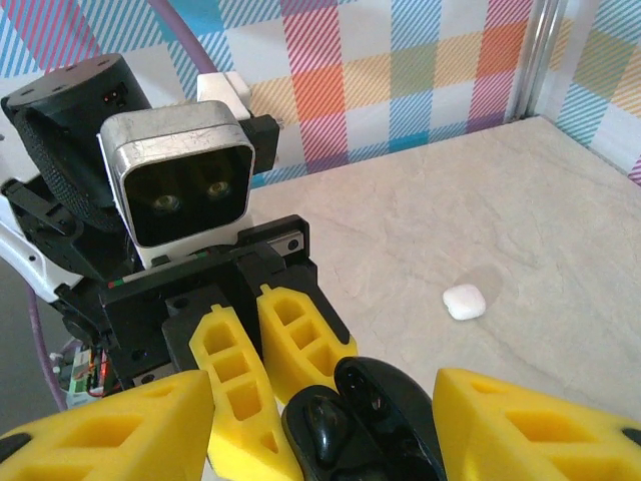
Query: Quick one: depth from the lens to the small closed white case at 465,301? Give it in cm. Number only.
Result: 47.5
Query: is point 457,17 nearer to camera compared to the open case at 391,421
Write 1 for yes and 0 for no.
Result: 0
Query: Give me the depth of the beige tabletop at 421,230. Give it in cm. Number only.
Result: 59.1
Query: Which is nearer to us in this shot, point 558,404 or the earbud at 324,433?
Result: point 558,404
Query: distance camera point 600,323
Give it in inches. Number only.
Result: 18.0
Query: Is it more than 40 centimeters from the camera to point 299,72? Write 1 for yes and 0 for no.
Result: 1
